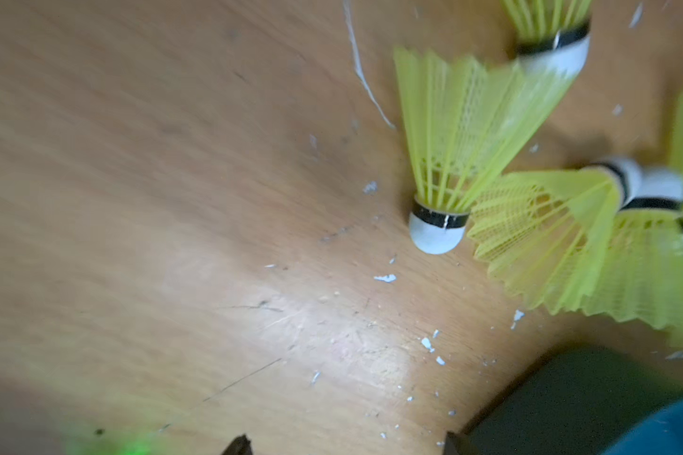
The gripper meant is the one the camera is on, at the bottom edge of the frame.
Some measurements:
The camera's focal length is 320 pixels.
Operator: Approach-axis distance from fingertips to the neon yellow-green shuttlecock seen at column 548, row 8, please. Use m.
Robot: The neon yellow-green shuttlecock seen at column 548, row 8 is 0.098 meters ahead.
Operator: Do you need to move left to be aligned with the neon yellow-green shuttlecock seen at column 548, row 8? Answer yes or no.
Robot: no
